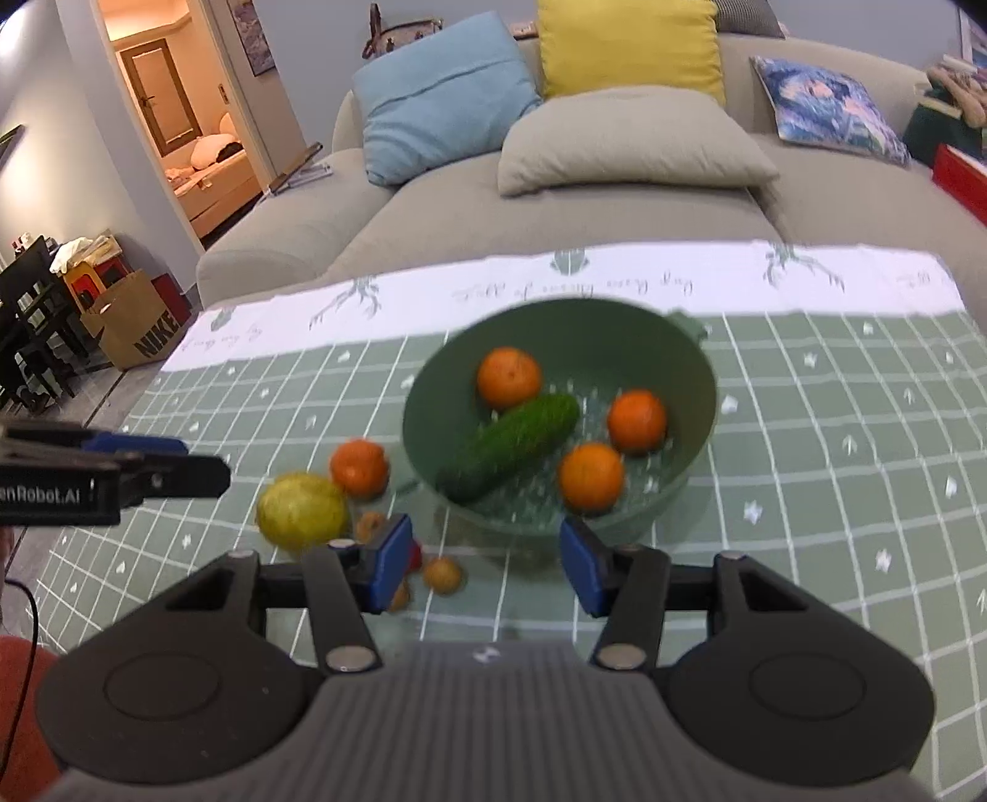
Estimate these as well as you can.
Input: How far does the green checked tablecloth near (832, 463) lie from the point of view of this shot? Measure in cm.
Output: I'd estimate 27.0 cm.
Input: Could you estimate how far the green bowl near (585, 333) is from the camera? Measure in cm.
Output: The green bowl near (585, 333) sits about 34.8 cm away.
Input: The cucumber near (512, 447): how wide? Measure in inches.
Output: 1.3 in
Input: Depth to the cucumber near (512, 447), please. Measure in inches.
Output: The camera is 10.7 in from the cucumber near (512, 447).
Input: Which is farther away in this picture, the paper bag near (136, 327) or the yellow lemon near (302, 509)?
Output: The paper bag lies farther out.
